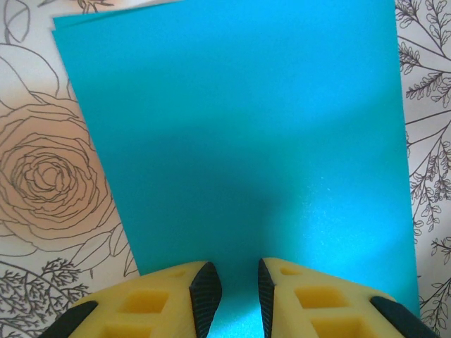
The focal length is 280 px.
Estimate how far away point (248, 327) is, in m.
0.10
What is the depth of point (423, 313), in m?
0.12
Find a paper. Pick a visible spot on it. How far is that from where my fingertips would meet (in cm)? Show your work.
Where the fingertips would meet: pixel (233, 269), depth ≈ 9.4 cm
Paper: pixel (239, 127), depth ≈ 8.5 cm
Ahead = object depth - fingertip depth = 8.5 - 9.4 = -0.9 cm
Right of the fingertips ≈ 0.2 cm
Down from the fingertips ≈ -4.7 cm
Distance = √(ahead² + right² + down²) = √((-0.9)² + 0.2² + (-4.7)²) = 4.8 cm
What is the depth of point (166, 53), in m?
0.08
